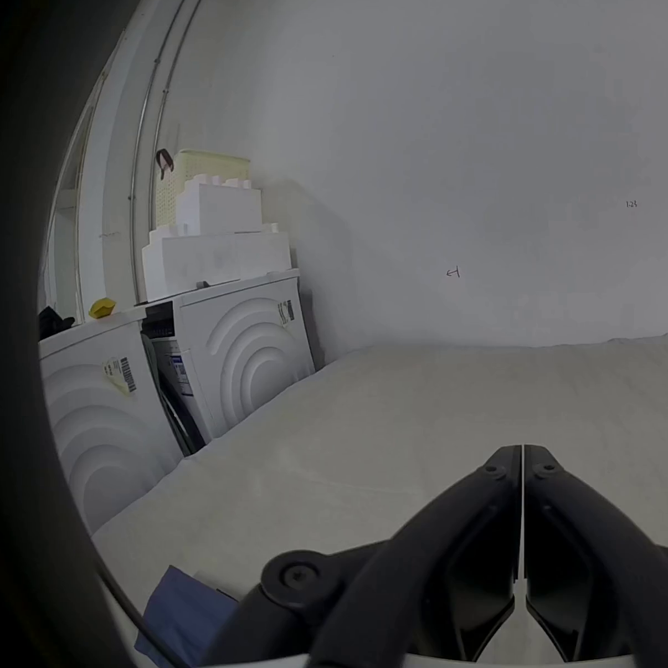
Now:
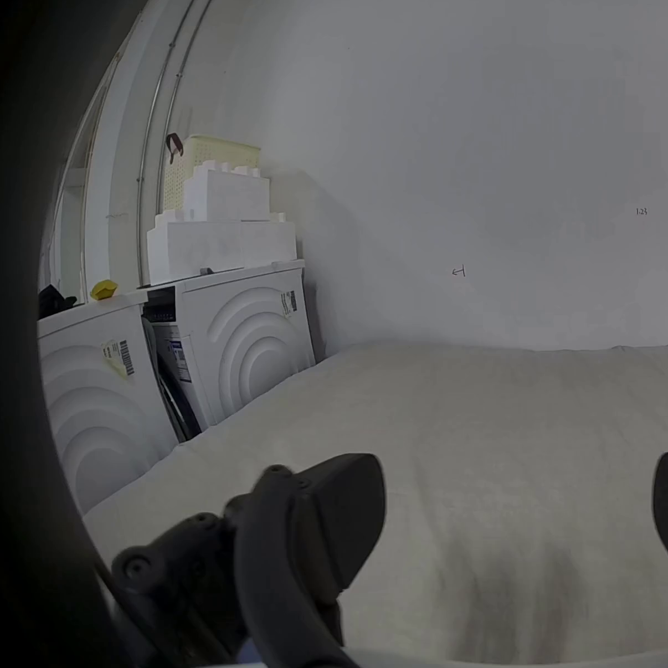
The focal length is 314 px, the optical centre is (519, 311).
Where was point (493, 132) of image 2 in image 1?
[480, 132]
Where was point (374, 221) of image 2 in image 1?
[367, 226]
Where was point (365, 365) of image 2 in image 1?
[365, 370]
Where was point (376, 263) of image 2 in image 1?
[370, 269]
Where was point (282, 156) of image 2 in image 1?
[272, 166]
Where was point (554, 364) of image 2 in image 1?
[552, 359]
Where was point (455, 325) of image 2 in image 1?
[452, 326]
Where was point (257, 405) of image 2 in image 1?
[259, 415]
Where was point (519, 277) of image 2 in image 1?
[513, 275]
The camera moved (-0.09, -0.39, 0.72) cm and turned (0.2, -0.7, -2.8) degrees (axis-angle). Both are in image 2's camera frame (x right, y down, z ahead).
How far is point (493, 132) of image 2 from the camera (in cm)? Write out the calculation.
In image 1: (480, 132)
Lens distortion: too large to triangulate
Estimated depth ≈ 96.2 cm
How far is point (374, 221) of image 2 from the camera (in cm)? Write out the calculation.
In image 1: (367, 226)
Lens distortion: too large to triangulate
Estimated depth ≈ 104.5 cm
